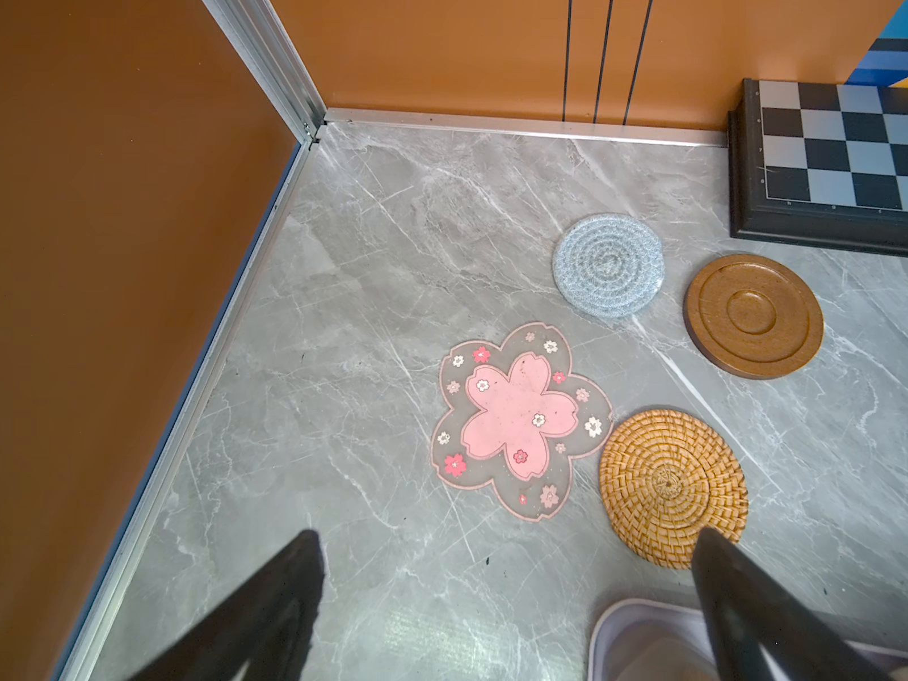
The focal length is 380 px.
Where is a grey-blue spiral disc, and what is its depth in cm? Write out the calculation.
Pixel: (606, 263)
Endpoints: (568, 231), (650, 299)
Span in the image = sqrt((650 - 568)^2 + (299 - 231)^2) = 107 px
True span ≈ 10.1 cm
Distance = focal length * true span / span in the image = 380 * 10.1 / 107 = 35.9 cm
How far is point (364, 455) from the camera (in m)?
0.327
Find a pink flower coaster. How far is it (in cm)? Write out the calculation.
Pixel: (527, 417)
Endpoints: (440, 377), (597, 450)
Span in the image = sqrt((597 - 440)^2 + (450 - 377)^2) = 173 px
True span ≈ 14.7 cm
Distance = focal length * true span / span in the image = 380 * 14.7 / 173 = 32.3 cm
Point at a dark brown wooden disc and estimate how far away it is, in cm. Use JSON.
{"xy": [754, 320], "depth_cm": 33.5}
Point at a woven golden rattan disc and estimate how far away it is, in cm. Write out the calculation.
Pixel: (671, 469)
Endpoints: (610, 519), (732, 453)
Span in the image = sqrt((732 - 610)^2 + (519 - 453)^2) = 139 px
True span ≈ 10.6 cm
Distance = focal length * true span / span in the image = 380 * 10.6 / 139 = 29.0 cm
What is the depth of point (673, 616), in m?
0.261
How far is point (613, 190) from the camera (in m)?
0.404
